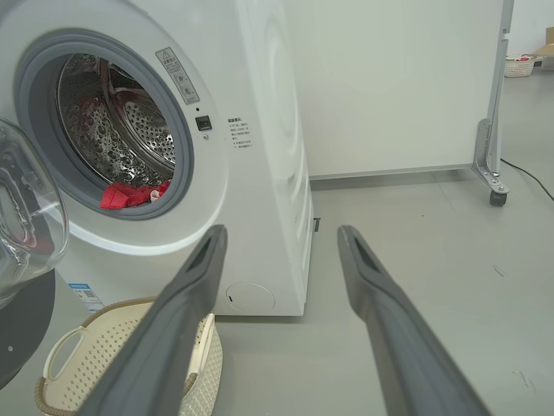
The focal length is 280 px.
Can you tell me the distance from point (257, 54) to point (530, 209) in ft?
2.943

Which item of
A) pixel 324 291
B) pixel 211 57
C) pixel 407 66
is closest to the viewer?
pixel 211 57

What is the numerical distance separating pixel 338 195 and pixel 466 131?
1.506 feet

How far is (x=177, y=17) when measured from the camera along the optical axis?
36.3 centimetres

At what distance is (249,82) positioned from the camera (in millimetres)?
395

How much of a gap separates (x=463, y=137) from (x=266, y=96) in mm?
805

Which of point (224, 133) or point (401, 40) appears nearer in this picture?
point (224, 133)

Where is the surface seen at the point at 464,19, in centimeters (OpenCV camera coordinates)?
(51.0, -51.1, 79.4)

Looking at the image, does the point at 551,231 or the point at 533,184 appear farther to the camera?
the point at 533,184

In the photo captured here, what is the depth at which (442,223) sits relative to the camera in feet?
2.765

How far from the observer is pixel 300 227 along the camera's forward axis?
661mm

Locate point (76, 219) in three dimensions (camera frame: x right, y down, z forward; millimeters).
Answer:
(-419, 23, 574)

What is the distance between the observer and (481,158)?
3.159 ft

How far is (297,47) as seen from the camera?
0.887 m

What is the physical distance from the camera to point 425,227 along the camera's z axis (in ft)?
2.750

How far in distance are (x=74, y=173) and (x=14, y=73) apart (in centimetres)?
18.3

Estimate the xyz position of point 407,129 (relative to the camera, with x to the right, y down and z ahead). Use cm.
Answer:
(42.7, -25.9, 95.9)

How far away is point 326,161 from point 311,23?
0.422 m

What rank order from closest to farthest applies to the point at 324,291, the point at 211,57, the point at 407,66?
the point at 211,57
the point at 324,291
the point at 407,66

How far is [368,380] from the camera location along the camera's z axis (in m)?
0.484

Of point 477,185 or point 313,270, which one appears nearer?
point 313,270

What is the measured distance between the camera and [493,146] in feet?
3.099

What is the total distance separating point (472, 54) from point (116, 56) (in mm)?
921
